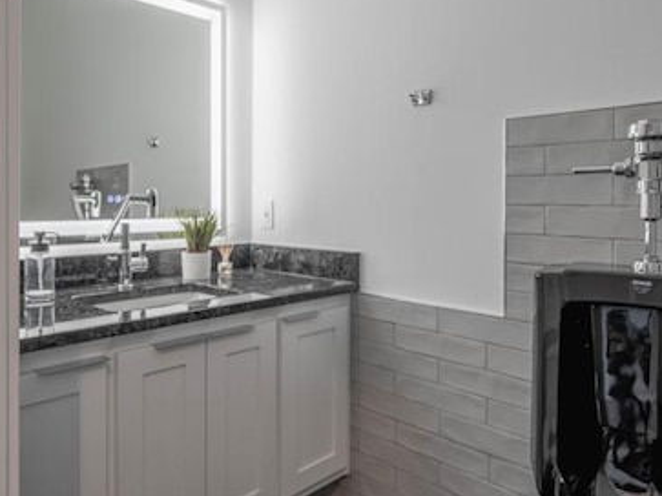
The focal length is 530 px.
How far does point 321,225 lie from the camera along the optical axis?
207 cm

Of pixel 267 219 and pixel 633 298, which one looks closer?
pixel 633 298

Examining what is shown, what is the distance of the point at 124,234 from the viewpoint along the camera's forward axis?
1883 mm

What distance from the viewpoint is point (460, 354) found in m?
1.70

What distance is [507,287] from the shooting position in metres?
1.59

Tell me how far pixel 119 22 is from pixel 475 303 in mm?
1637

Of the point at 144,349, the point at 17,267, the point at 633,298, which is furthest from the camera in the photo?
the point at 144,349

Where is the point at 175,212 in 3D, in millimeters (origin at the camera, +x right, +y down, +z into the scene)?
(-646, -151, 2154)

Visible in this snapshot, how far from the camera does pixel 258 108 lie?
2.29 meters

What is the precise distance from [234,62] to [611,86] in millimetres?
1475

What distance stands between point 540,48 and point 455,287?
74 cm

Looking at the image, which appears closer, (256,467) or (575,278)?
(575,278)

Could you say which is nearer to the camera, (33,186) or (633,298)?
(633,298)

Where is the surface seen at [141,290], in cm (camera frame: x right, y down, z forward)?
(-66, 14, 181)

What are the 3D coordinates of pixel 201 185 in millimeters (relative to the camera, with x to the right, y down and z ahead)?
(-561, -274, 2235)

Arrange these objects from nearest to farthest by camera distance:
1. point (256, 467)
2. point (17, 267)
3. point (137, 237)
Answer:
point (17, 267) → point (256, 467) → point (137, 237)

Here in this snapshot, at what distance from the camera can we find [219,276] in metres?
2.08

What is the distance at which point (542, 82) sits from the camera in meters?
1.49

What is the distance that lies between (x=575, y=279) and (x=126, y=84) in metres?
1.68

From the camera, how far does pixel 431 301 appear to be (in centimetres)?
177

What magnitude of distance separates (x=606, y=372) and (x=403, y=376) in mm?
718

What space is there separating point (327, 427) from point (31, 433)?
3.29ft

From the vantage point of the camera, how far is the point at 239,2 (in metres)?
2.23
